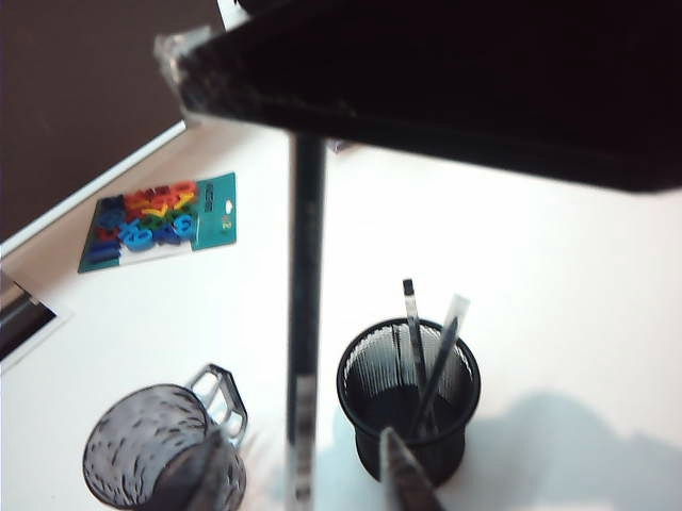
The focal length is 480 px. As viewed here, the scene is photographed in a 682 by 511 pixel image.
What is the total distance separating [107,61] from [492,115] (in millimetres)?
622

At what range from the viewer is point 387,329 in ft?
1.106

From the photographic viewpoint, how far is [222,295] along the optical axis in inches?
19.57

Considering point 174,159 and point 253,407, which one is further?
point 174,159

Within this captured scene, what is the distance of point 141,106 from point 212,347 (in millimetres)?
363

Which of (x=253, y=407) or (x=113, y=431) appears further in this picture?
(x=253, y=407)

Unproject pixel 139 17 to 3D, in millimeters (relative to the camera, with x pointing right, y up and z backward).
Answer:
(-254, 288, -585)

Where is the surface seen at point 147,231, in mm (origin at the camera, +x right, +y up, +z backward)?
(-233, 29, -559)

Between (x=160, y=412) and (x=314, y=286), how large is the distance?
0.291 meters

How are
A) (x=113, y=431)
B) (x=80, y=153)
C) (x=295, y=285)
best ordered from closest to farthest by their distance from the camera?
(x=295, y=285), (x=113, y=431), (x=80, y=153)

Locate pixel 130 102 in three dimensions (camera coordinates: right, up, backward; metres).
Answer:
(-0.280, 0.197, -0.621)

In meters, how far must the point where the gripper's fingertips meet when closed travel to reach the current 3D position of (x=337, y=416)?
0.316

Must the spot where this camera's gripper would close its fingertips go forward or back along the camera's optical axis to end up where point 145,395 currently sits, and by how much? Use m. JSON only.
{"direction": "forward", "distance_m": 0.230}

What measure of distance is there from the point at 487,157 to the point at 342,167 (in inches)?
21.57

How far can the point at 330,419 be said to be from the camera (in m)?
0.395

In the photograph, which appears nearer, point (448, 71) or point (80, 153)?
point (448, 71)

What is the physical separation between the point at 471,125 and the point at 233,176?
0.582 metres

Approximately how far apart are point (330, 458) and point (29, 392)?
0.955 ft

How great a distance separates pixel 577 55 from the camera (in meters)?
0.072

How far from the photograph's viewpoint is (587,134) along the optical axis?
0.074 m

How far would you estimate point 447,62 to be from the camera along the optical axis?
0.257ft

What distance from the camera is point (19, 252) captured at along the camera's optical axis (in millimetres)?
579

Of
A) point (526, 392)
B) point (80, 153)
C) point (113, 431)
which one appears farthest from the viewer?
point (80, 153)

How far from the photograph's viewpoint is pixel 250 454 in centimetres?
38.4

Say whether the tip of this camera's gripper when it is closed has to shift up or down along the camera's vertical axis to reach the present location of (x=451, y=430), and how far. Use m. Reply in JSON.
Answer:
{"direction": "down", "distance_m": 0.063}

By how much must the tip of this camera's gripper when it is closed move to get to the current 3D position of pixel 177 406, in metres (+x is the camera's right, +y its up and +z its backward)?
(-0.113, -0.068, -0.248)

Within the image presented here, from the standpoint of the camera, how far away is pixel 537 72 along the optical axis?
2.93 inches
